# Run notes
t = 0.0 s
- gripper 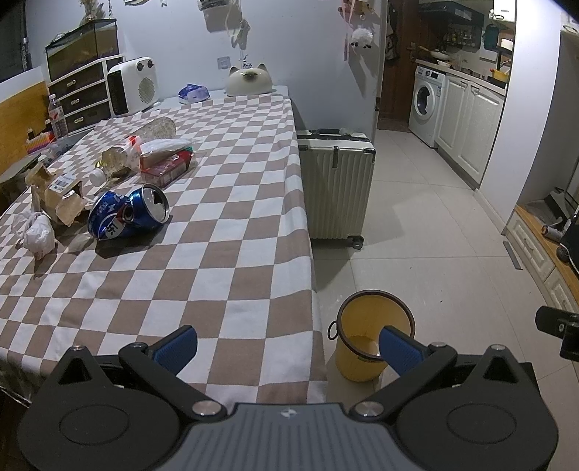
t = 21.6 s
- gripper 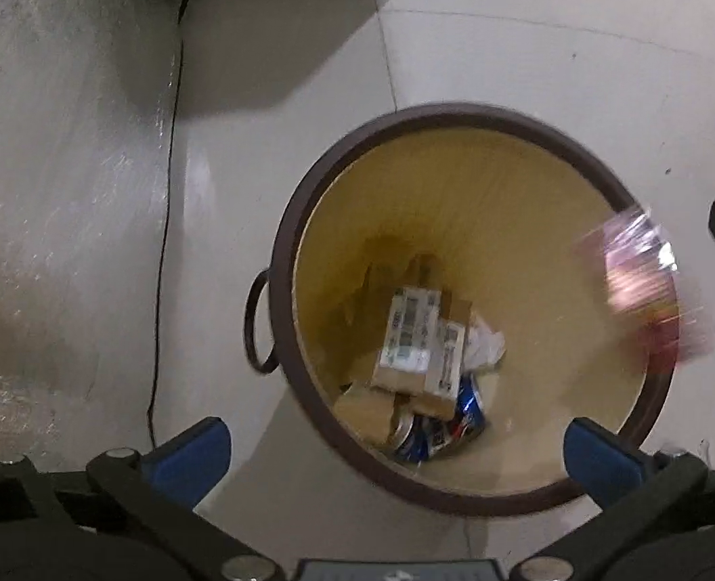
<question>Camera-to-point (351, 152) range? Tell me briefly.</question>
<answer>The camera is 28.3 centimeters from point (351, 152).</answer>
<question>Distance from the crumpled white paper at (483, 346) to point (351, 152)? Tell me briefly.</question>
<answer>The distance is about 25.3 centimeters.</answer>
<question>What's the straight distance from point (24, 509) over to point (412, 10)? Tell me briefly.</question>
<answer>approx 77.0 centimeters</answer>
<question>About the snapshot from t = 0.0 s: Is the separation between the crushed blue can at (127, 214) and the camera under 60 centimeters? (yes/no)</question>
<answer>yes</answer>
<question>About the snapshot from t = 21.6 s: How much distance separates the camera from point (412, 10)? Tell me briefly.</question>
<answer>Looks like 67.4 centimeters.</answer>
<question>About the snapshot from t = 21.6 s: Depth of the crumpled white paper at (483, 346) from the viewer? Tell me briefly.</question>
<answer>It's roughly 46.1 centimeters from the lens.</answer>
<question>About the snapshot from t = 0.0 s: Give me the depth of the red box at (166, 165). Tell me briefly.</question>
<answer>Close to 40.9 centimeters.</answer>
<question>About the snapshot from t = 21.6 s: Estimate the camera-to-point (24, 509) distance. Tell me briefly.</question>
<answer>I'd say 7.7 centimeters.</answer>
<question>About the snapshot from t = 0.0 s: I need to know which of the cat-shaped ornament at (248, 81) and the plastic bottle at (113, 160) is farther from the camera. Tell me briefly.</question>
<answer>The cat-shaped ornament is the farther one.</answer>
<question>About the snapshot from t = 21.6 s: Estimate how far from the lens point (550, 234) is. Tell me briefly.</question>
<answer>35.7 centimeters from the camera.</answer>
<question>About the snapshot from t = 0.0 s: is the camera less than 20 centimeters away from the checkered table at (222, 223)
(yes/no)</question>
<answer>no</answer>
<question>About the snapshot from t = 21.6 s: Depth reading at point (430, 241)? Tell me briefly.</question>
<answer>I'd say 41.4 centimeters.</answer>
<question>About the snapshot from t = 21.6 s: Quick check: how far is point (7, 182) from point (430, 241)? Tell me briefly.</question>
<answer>approx 31.6 centimeters</answer>
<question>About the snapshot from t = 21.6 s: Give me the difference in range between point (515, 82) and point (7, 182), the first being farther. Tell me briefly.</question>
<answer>Point (515, 82) is 45.0 centimeters farther back.</answer>
